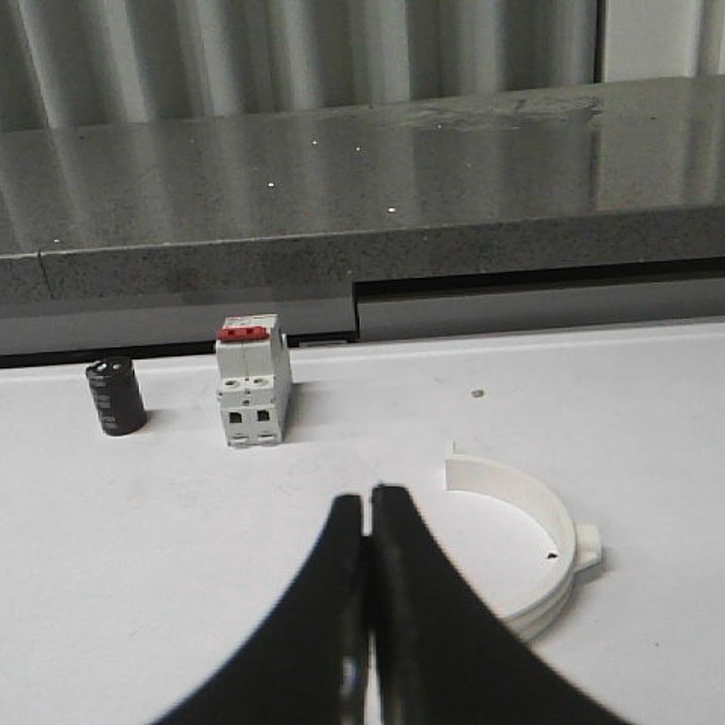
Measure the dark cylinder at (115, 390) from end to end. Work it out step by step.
Physical size ~ 5.2 cm
Edge pixels: (106, 358), (127, 432)
Size in the image = sqrt((127 - 106)**2 + (432 - 358)**2) = 77 px
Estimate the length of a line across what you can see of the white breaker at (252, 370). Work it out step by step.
Physical size ~ 8.2 cm
Edge pixels: (249, 315), (258, 443)
Size in the image = sqrt((258 - 249)**2 + (443 - 315)**2) = 128 px
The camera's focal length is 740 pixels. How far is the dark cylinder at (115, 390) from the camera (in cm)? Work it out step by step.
Depth = focal length * physical size / size in the image = 740 * 5.2 / 77 = 50.0 cm
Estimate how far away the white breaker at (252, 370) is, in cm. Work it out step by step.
Depth = focal length * physical size / size in the image = 740 * 8.2 / 128 = 47.4 cm
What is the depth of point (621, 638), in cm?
32.0
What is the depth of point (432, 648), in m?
0.072
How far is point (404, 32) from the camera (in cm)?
101.2
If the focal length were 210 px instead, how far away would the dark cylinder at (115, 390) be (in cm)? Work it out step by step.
Depth = focal length * physical size / size in the image = 210 * 5.2 / 77 = 14.2 cm
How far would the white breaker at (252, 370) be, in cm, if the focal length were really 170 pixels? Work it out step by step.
Depth = focal length * physical size / size in the image = 170 * 8.2 / 128 = 10.9 cm
